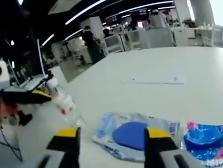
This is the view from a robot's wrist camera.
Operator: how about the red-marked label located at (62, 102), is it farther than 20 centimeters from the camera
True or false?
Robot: true
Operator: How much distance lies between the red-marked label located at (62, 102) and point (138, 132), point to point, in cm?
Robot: roughly 22.7 centimeters
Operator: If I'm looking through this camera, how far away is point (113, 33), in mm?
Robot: roughly 2816 millimeters
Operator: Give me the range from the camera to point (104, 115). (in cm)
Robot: roughly 30.8 centimeters
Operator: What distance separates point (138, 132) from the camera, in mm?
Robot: roughly 233 millimeters
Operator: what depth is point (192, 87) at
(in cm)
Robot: roughly 29.7 centimeters
